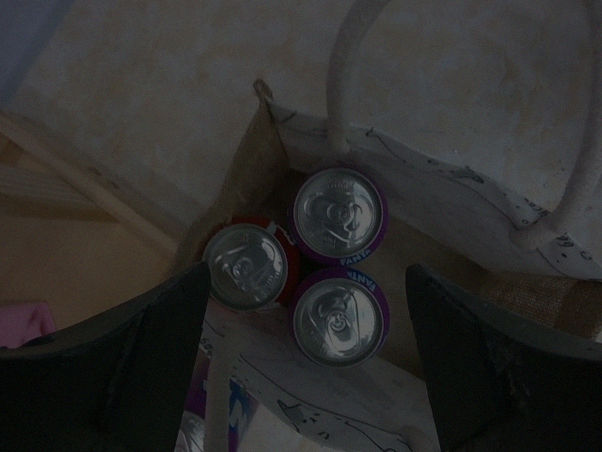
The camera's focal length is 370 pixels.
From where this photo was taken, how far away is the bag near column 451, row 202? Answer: ~243 millimeters
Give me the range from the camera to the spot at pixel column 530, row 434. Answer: ~69 millimeters
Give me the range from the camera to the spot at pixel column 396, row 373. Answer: ~302 millimeters
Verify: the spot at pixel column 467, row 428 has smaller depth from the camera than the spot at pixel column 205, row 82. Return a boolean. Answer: True
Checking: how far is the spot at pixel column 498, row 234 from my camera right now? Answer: ~221 millimeters
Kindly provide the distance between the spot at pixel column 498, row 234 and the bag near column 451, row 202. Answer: ~36 millimeters
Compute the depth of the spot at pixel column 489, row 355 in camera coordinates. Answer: ~80 millimeters
